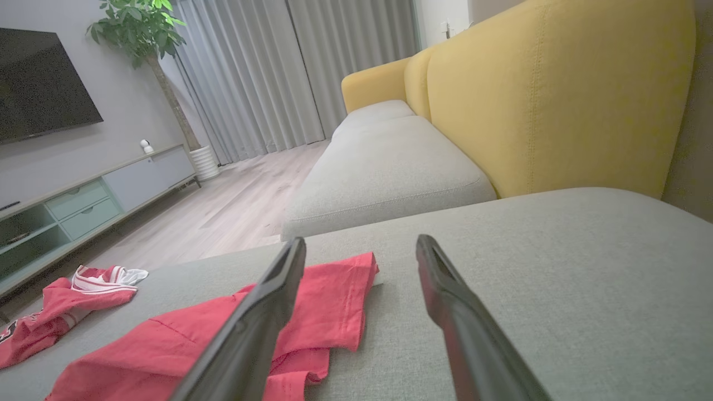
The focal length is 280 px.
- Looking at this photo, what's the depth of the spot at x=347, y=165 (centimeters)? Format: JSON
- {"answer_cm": 89}
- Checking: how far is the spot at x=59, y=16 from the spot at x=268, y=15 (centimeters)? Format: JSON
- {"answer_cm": 196}
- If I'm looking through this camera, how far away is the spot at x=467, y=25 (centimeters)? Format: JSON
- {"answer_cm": 157}
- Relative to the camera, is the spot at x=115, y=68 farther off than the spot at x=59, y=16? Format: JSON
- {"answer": true}
